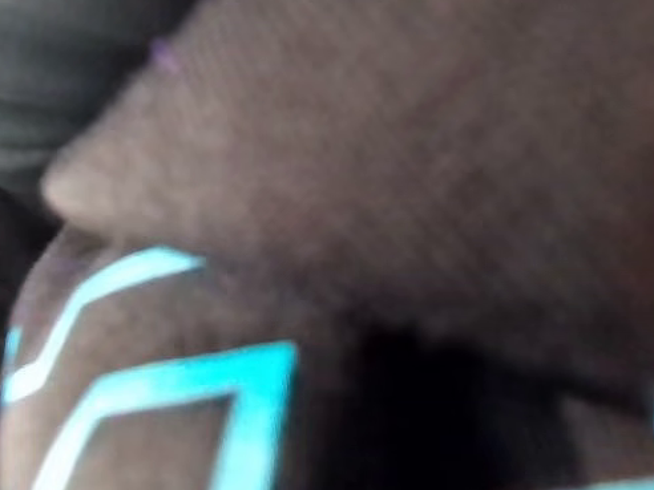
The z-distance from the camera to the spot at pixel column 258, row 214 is 2.8 in.
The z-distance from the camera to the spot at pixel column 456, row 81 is 2.6 in.
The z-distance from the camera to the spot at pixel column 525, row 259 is 2.5 in.
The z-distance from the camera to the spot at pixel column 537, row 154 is 2.5 in.
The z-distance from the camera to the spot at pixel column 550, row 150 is 2.5 in.
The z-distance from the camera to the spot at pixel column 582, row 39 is 2.5 in.
